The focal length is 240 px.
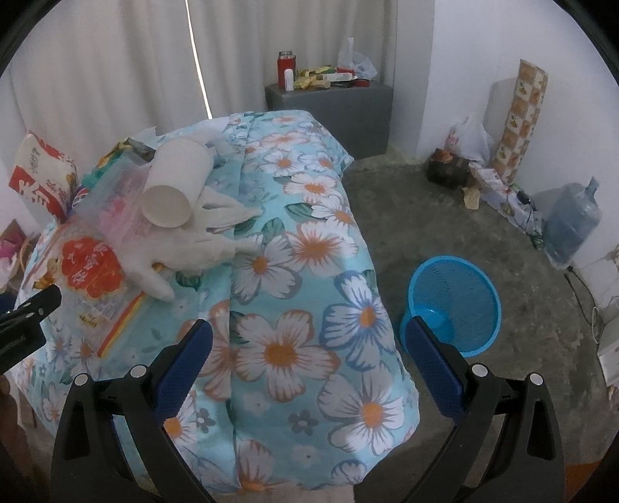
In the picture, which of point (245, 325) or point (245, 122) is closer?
point (245, 325)

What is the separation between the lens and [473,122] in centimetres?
95.5

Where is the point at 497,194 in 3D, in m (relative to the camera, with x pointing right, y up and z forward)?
(0.945, 0.301, 0.877)

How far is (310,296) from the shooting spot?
0.186 m

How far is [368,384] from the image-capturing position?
0.143 meters

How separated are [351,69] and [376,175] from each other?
0.588 meters

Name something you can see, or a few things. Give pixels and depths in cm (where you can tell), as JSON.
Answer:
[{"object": "water jug", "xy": [573, 221]}, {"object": "blue mesh bin", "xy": [453, 302]}, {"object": "grey cabinet", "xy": [333, 112], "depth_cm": 91.8}, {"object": "glove", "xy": [194, 248], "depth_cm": 20.9}]

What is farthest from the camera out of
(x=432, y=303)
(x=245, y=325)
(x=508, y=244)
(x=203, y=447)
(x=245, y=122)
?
(x=508, y=244)

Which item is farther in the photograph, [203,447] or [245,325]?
[245,325]

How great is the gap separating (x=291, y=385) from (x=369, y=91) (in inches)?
45.65

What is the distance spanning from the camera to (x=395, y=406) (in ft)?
0.451

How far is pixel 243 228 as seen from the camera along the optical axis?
235 mm

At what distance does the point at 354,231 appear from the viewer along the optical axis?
9.32 inches

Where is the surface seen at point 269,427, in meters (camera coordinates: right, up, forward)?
(-0.024, -0.113, 0.126)

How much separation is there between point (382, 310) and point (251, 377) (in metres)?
0.114

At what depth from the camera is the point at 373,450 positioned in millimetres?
118

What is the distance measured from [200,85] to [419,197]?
3.737 feet

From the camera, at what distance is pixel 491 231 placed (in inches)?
33.12
